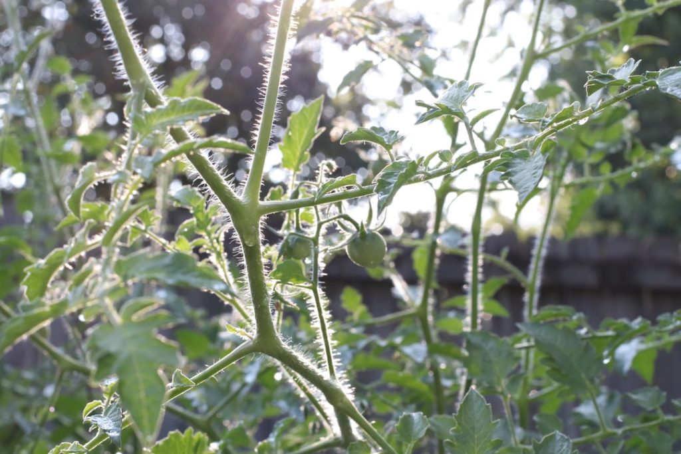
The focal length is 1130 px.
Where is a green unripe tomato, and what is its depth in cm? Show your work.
Position in the image: (367, 249)
Opposite edges: (345, 252), (386, 246)
Size in the image = sqrt((386 - 345)^2 + (252 - 246)^2) = 41 px
Actual size: about 2.1 cm
Depth = focal length * actual size / size in the image = 1130 * 2.1 / 41 = 57.9 cm
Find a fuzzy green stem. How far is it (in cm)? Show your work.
Position in the image: (536, 283)
Opposite edges: (521, 426), (562, 159)
Size in the image = sqrt((562 - 521)^2 + (426 - 159)^2) = 270 px
Actual size: about 19.7 cm
Depth = focal length * actual size / size in the image = 1130 * 19.7 / 270 = 82.4 cm
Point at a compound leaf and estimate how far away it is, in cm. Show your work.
Position in the image: (301, 135)
Opposite edges: (286, 168), (320, 96)
Size in the image = sqrt((320 - 286)^2 + (168 - 96)^2) = 80 px
Actual size: about 4.4 cm
Depth = focal length * actual size / size in the image = 1130 * 4.4 / 80 = 62.1 cm
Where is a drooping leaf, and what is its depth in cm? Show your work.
Position in the image: (136, 369)
Opposite edges: (122, 324), (154, 438)
Size in the image = sqrt((154 - 122)^2 + (438 - 324)^2) = 118 px
Actual size: about 4.7 cm
Depth = focal length * actual size / size in the image = 1130 * 4.7 / 118 = 45.0 cm
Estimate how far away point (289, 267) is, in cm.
56.4
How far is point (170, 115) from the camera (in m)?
0.508
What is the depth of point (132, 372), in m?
0.439
